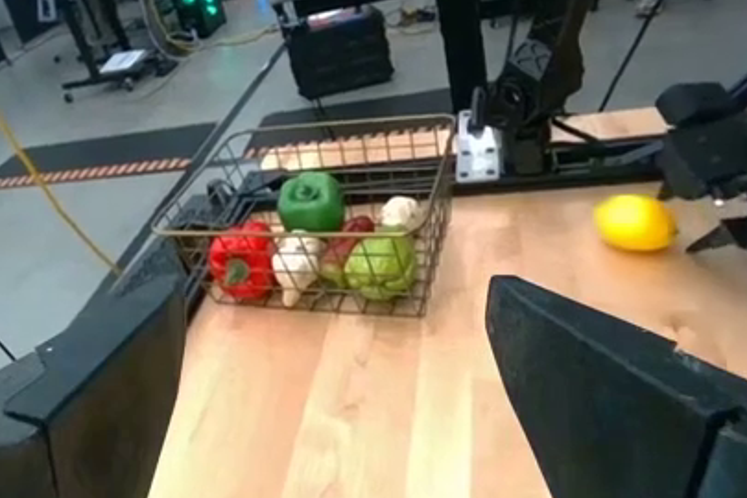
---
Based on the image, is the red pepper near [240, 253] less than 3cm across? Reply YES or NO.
NO

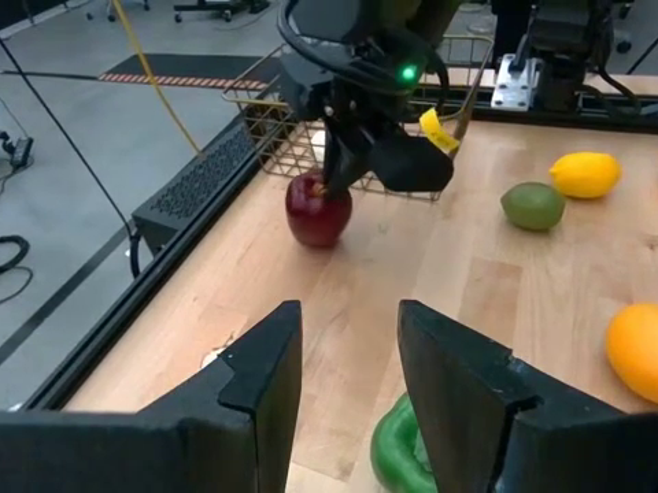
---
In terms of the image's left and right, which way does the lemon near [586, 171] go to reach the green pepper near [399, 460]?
left

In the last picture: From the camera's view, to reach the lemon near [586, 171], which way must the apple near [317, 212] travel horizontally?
right

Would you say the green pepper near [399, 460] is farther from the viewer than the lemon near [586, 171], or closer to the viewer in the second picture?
closer

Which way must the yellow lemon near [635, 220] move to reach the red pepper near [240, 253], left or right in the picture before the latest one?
left

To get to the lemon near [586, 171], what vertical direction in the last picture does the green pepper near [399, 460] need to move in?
up

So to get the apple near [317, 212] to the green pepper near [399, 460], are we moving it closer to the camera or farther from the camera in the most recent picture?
closer

